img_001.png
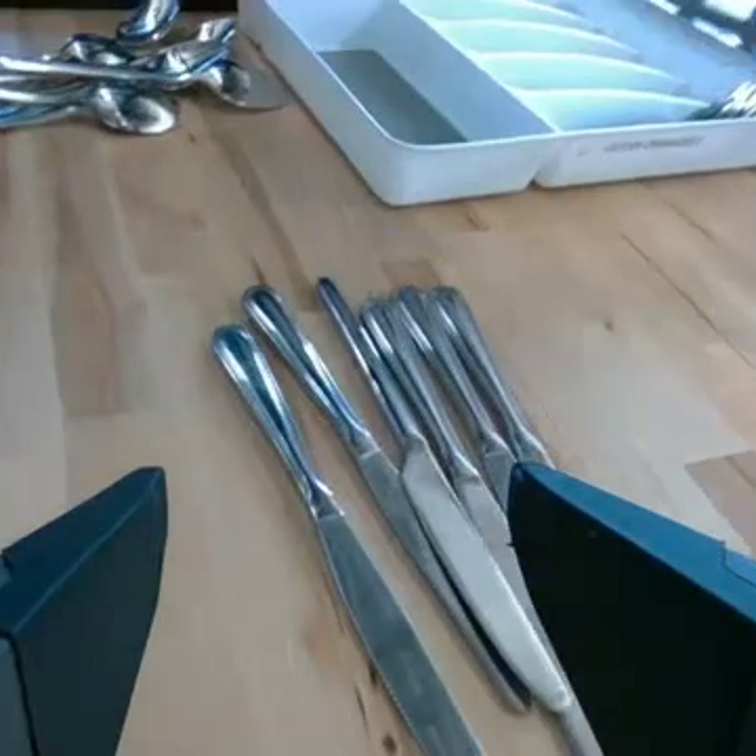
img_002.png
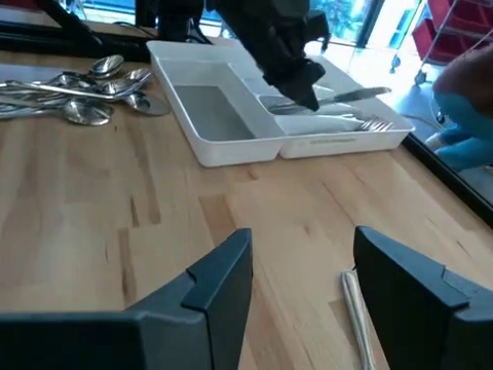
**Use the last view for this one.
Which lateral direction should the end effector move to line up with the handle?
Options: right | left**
right

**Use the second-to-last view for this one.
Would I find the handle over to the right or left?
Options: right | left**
left

